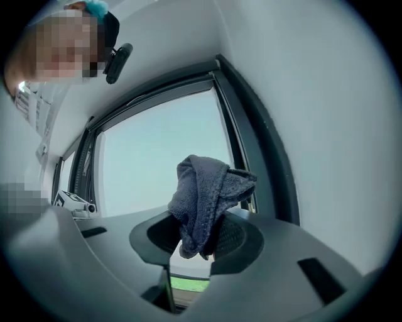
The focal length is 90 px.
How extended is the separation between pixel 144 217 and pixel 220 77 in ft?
2.057

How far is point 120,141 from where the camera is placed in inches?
16.83

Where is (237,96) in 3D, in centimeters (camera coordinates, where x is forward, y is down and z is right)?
(21.5, -16.5, 9.7)

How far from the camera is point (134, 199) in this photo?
36.2cm

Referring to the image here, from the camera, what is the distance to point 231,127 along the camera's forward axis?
0.274m

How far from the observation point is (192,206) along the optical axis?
0.074 meters

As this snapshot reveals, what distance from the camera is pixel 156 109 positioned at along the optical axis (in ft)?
1.372

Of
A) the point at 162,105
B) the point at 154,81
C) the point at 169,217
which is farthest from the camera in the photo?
the point at 162,105

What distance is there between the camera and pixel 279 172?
0.421 ft

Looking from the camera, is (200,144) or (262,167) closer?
(262,167)

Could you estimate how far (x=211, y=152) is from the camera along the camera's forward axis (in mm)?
338

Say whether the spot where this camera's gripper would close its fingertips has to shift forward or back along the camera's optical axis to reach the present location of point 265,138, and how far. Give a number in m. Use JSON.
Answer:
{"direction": "forward", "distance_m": 0.048}

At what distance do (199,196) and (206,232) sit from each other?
3.2 cm

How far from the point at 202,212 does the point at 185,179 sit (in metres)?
0.034

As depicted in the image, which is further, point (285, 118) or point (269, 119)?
point (269, 119)

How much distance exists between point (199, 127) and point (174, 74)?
242mm

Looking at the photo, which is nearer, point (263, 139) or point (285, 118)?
point (285, 118)

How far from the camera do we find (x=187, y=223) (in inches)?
2.89

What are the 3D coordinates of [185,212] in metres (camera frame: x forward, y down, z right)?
(0.072, 0.044, -0.012)

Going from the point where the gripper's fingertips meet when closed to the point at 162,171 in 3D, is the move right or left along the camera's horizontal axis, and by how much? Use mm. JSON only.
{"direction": "left", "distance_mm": 142}

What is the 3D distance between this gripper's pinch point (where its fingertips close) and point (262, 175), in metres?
0.125

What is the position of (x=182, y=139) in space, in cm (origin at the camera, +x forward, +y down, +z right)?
(37.0, -7.4, -7.0)

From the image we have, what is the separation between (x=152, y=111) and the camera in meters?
0.419

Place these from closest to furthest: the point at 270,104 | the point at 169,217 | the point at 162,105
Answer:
the point at 169,217, the point at 270,104, the point at 162,105

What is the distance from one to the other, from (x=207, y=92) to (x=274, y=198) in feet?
1.511

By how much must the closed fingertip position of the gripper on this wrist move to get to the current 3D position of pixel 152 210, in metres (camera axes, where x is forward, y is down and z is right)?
(0.234, 0.160, -0.193)
